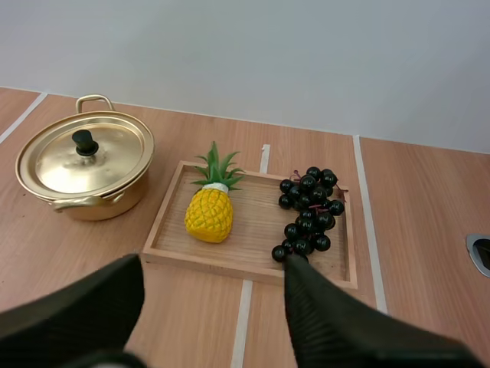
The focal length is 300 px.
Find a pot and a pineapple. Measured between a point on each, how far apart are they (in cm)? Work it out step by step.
Pot: pixel (86, 165), depth ≈ 37.3 cm
Pineapple: pixel (210, 210), depth ≈ 35.4 cm
Offset in the image plane ≈ 16.9 cm
Depth offset = 37.3 − 35.4 = 1.9 cm
Total distance = √(offset in the image plane² + depth offset²) = √(16.9² + 1.9²) = 17.0 cm
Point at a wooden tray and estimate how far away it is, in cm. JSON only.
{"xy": [242, 257], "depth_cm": 38.0}
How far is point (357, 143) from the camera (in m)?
0.545
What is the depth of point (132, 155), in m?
0.396
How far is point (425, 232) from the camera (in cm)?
42.9
